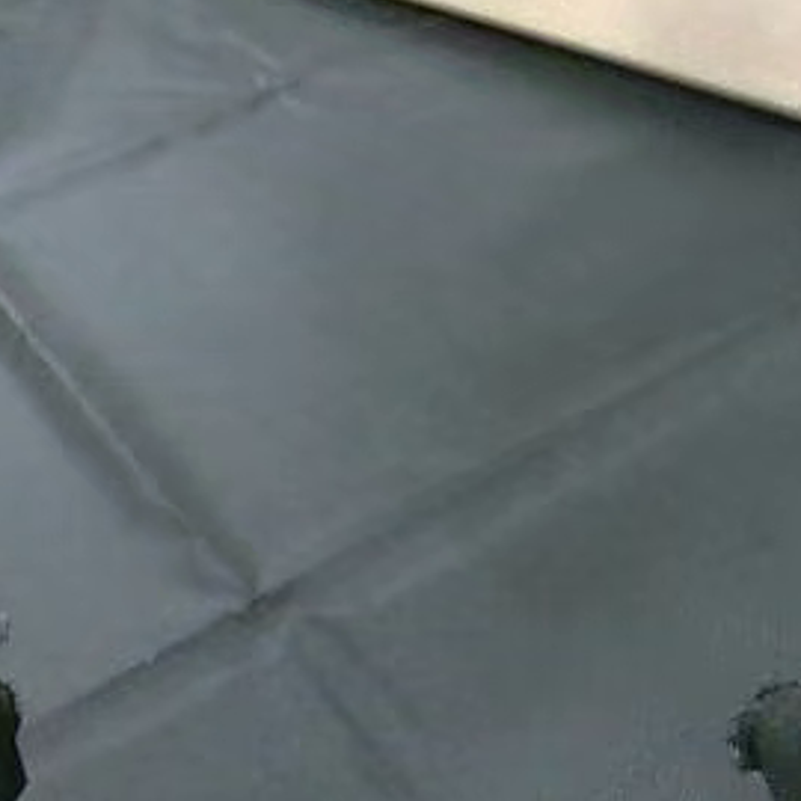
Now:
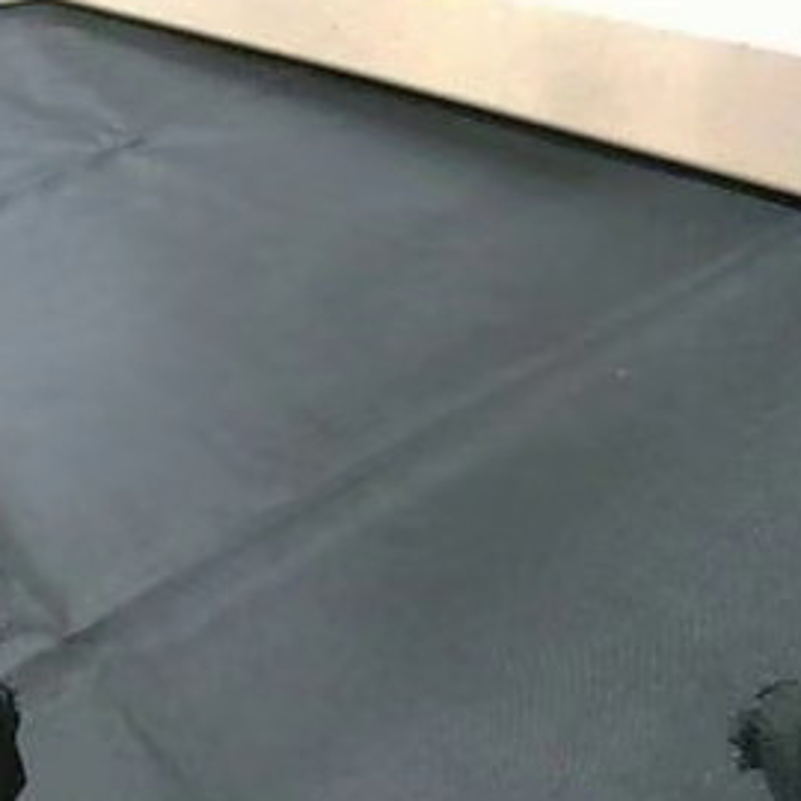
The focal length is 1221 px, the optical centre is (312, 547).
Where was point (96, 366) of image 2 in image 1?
[261, 321]
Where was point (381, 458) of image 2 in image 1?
[561, 427]
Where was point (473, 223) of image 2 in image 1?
[646, 184]
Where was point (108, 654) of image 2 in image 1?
[290, 616]
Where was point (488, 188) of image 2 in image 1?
[660, 147]
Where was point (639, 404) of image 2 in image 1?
out of view
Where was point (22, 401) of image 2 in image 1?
[188, 355]
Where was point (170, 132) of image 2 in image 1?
[324, 80]
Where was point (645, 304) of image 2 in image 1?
out of view
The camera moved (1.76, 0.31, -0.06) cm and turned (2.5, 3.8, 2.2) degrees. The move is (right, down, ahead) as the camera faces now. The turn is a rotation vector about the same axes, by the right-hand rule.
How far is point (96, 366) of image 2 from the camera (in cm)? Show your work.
In image 1: (261, 321)
Lens distortion: small
Without the rotation = (261, 321) rotated by (-2.5, -3.8, -2.2) degrees = (173, 378)
Shift in x = 173 - 96 = 77 px
Pixels from centre = 173 - 312 = -139 px
Depth = (focal length · move right - pixels from centre · move ahead) / shift = (1221 · 1.76 - (-139) · (-0.06)) / 77 = (2148.96 - 8.34) / 77 = 2140.62 / 77 = 27.8 cm
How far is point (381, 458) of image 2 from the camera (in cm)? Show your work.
In image 1: (561, 427)
Lens distortion: small
Without the rotation = (561, 427) rotated by (-2.5, -3.8, -2.2) degrees = (473, 474)
Shift in x = 473 - 381 = 92 px
Pixels from centre = 473 - 312 = 161 px
Depth = (focal length · move right - pixels from centre · move ahead) / shift = (1221 · 1.76 - 161 · (-0.06)) / 92 = (2148.96 - (-9.66)) / 92 = 2158.62 / 92 = 23.5 cm
